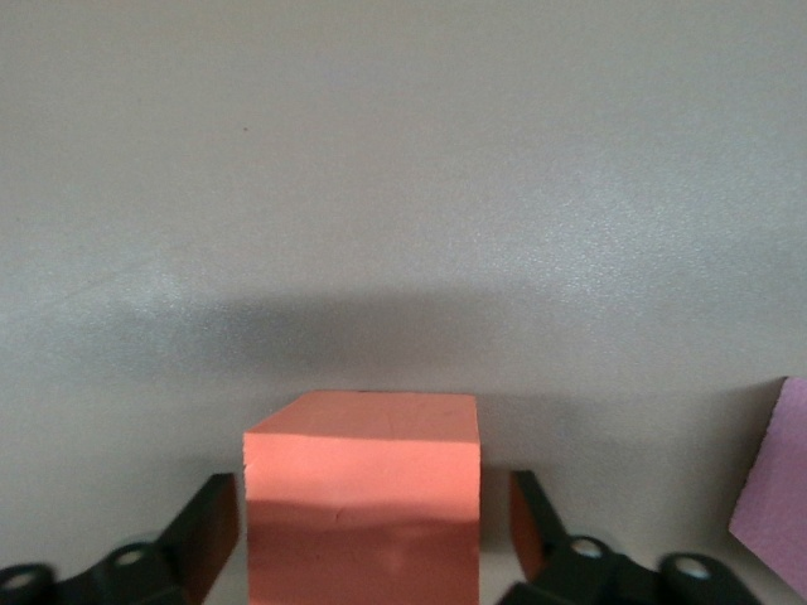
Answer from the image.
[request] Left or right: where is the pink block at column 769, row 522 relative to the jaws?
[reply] right
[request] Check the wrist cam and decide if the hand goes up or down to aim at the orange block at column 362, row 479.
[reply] up
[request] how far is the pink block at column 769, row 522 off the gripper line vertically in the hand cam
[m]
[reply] down 0.008
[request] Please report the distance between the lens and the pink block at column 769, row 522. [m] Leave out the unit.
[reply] 0.154
